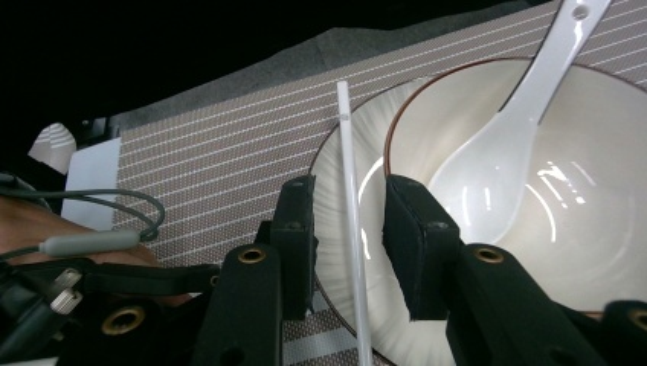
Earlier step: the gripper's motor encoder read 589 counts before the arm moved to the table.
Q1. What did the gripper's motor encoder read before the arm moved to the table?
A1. The gripper's motor encoder read 589 counts.

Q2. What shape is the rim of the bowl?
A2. The rim of the bowl is round.

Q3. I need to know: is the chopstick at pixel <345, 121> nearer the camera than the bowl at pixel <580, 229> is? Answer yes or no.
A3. No.

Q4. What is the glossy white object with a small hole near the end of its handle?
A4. It is a spoon.

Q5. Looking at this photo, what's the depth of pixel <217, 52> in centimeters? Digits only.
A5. 106.6

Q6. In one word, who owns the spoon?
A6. Unknown

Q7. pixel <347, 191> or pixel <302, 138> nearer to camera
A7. pixel <347, 191>

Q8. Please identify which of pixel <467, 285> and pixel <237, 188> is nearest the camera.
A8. pixel <467, 285>

